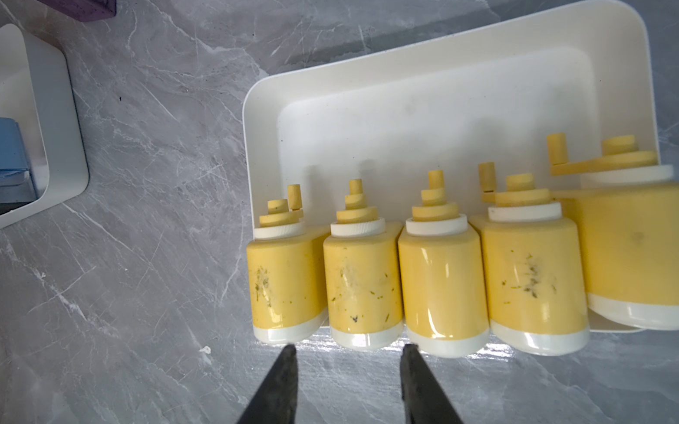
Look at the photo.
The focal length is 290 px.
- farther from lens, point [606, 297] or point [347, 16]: Point [347, 16]
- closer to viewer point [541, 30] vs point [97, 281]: Point [541, 30]
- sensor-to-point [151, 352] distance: 0.34 m
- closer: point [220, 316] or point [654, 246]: Point [654, 246]
